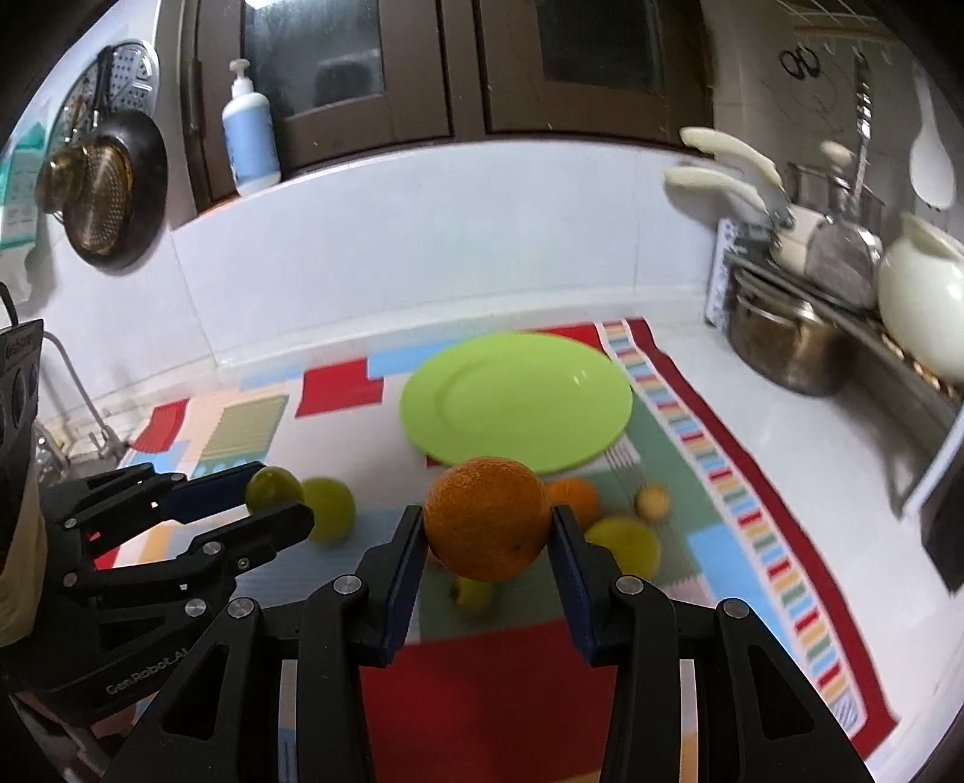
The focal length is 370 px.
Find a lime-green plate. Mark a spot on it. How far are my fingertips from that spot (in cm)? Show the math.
Where the fingertips would meet: at (490, 516), depth ≈ 12.9 cm
Lime-green plate: at (540, 400), depth ≈ 35.9 cm
Forward = object depth - fingertip depth = 35.9 - 12.9 = 23.0 cm
Right of the fingertips ≈ 5.1 cm
Down from the fingertips ≈ -4.9 cm
Distance = √(forward² + right² + down²) = √(23.0² + 5.1² + (-4.9)²) = 24.1 cm
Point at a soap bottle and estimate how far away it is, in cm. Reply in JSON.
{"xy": [249, 137], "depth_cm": 26.5}
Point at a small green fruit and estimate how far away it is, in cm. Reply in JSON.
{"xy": [329, 499], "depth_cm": 23.4}
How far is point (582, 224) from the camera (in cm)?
39.9
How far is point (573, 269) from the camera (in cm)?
43.5
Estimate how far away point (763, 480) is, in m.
0.26
